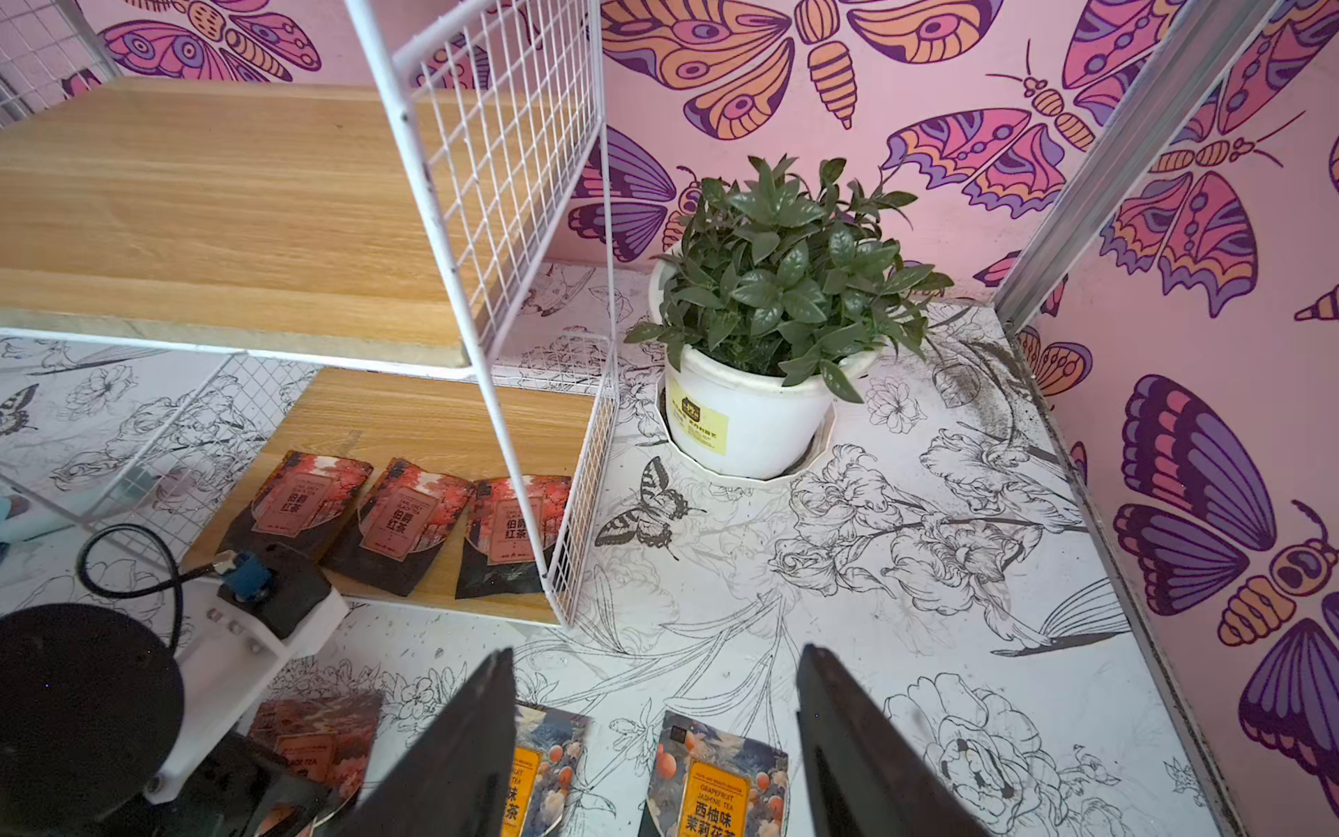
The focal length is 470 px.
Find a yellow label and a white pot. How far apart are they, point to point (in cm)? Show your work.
Yellow label: at (699, 423), depth ≈ 35.7 cm
White pot: at (746, 423), depth ≈ 33.1 cm
Difference in the image plane ≈ 3.1 cm
Depth difference = 35.7 − 33.1 = 2.6 cm
Distance = √(difference in the image plane² + depth difference²) = √(3.1² + 2.6²) = 4.0 cm
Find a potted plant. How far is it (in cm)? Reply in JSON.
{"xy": [783, 286], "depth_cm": 25.4}
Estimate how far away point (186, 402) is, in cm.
45.1
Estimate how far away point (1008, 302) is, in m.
0.54
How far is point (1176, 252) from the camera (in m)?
0.39
